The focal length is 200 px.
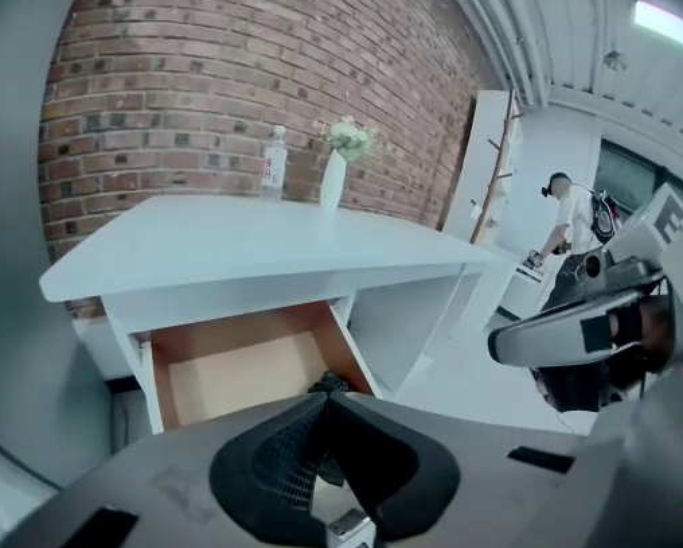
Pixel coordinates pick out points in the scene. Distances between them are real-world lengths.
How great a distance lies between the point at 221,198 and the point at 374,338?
87.4cm

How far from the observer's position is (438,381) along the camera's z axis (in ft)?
3.43

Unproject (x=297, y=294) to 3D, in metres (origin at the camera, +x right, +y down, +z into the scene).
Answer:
(-0.057, 0.026, 0.259)

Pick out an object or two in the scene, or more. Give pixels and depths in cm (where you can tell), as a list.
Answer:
- water bottle [276,163]
- white vase [334,178]: 66.7 cm
- wooden drawer [231,374]: 27.9 cm

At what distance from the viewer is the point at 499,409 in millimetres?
978

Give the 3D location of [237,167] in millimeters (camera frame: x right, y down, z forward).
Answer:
(-329, -353, 581)

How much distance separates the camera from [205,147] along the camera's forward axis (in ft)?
1.61

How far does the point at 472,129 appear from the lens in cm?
126.4

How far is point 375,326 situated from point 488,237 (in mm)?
1682

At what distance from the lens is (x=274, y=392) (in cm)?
29.2

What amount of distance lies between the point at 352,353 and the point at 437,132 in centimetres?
144.7

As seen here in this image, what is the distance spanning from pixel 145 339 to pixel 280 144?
0.56 m

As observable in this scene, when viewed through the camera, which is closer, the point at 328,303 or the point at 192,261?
the point at 192,261

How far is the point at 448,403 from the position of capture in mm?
938

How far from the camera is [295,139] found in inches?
25.97

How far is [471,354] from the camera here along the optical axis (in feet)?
4.38

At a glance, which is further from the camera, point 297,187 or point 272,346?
point 297,187

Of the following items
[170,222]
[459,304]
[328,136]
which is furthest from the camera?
[459,304]
